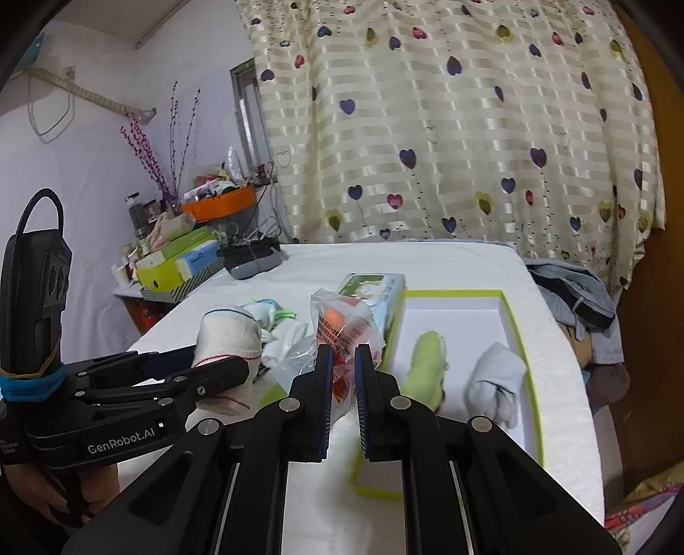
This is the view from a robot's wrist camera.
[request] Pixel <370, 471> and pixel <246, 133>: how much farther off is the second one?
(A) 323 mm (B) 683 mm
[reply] (B)
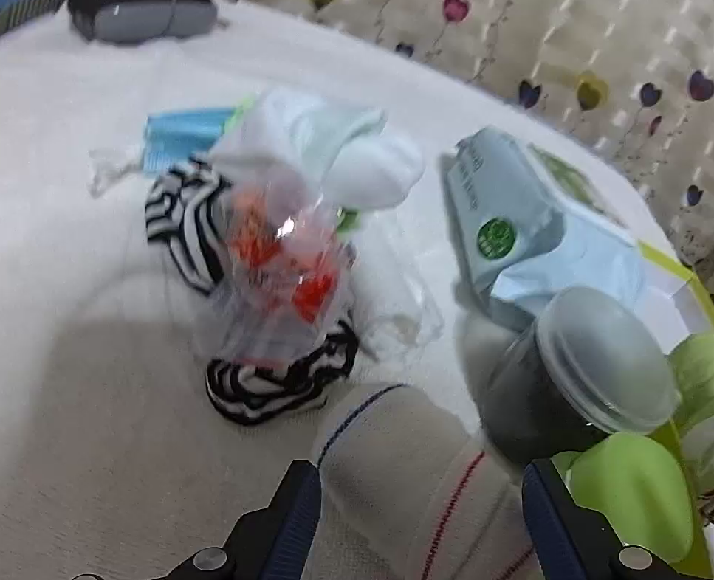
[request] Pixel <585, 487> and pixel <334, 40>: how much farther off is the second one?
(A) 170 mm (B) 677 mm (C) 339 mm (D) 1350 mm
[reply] (C)
